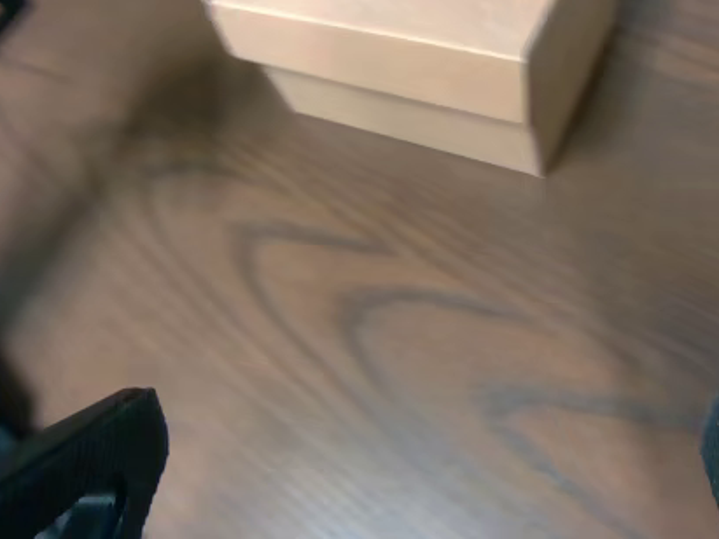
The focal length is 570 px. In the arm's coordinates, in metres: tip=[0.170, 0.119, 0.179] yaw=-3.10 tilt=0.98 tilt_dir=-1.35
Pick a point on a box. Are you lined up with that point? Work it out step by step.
Box: pixel (422, 20)
Spot straight below the gripper: (536, 508)
Gap right in the picture ≈ -0.028 m
Gap up in the picture ≈ 0.204 m
Picture right, in the arm's axes = (cos(yaw), sin(yaw)) = (cos(-3.10), sin(-3.10)) = (-0.999, -0.042)
Picture up, in the arm's axes = (-sin(yaw), cos(yaw)) = (0.042, -0.999)
Move = gap right · picture right + gap up · picture up = -0.028 · (-0.999, -0.042) + 0.204 · (0.042, -0.999) = (0.037, -0.203) m
Target = tip + move = (0.170, 0.119) + (0.037, -0.203) = (0.207, -0.084) m
Distance to move = √(0.037² + (-0.203)²) = 0.206 m
Lined up (within 0.02 m)? 0.206 ≥ 0.02, so no
